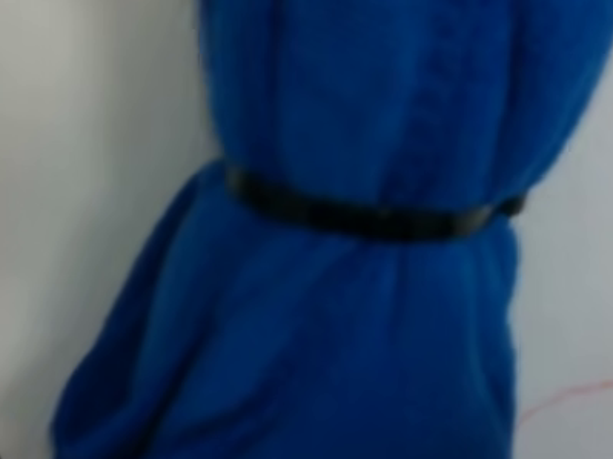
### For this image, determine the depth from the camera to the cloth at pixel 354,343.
126 millimeters

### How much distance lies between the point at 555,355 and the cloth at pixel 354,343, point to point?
70 millimeters

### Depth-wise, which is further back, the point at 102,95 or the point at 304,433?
the point at 102,95

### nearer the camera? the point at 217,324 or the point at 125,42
the point at 217,324

